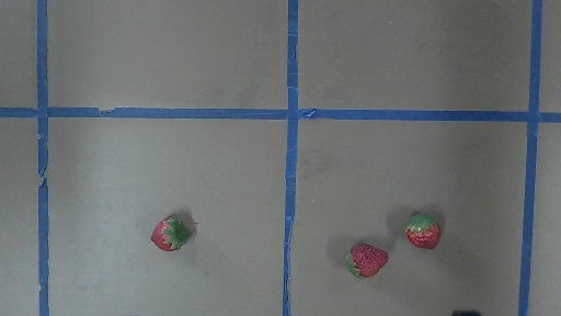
grip width for the strawberry located at (x=366, y=259) (cm):
3.2
the strawberry located at (x=366, y=259) depth estimate (cm):
47.7
